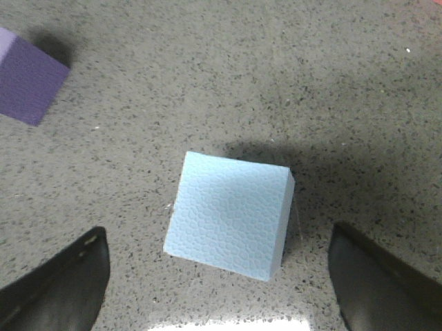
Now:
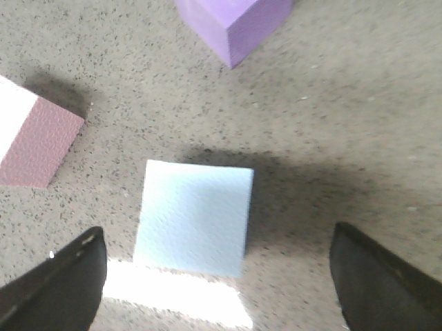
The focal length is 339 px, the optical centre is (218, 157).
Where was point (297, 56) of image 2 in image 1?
[82, 97]
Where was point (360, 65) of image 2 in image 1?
[130, 87]
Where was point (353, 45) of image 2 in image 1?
[122, 72]
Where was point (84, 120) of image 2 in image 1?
out of view
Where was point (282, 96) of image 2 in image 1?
[77, 133]
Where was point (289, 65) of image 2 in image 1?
[77, 107]
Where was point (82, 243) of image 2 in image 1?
on the gripper
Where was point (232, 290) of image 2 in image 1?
hidden
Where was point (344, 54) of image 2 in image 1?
[117, 82]
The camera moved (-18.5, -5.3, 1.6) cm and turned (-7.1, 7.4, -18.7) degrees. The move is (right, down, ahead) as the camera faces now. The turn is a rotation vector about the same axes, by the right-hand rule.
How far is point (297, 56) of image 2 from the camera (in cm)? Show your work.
Same point in image 1: (82, 97)
Lens distortion: small
With the camera's turn undone = (82, 97) rotated by (7.1, -7.4, 18.7) degrees = (59, -5)
Shift in x = 59 - 297 = -238 px
Pixels from centre = 59 - 218 = -159 px
Depth = (focal length · move right - pixels from centre · move ahead) / shift = (339 · (-18.5) - (-159) · 1.6) / (-238) = (-6271.5 - (-254.4)) / (-238) = -6017.1 / (-238) = 25.3 cm
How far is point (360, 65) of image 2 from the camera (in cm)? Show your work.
Same point in image 1: (130, 87)
Lens distortion: small
With the camera's turn undone = (130, 87) rotated by (7.1, -7.4, 18.7) degrees = (115, 4)
Shift in x = 115 - 360 = -245 px
Pixels from centre = 115 - 218 = -103 px
Depth = (focal length · move right - pixels from centre · move ahead) / shift = (339 · (-18.5) - (-103) · 1.6) / (-245) = (-6271.5 - (-164.8)) / (-245) = -6106.7 / (-245) = 24.9 cm
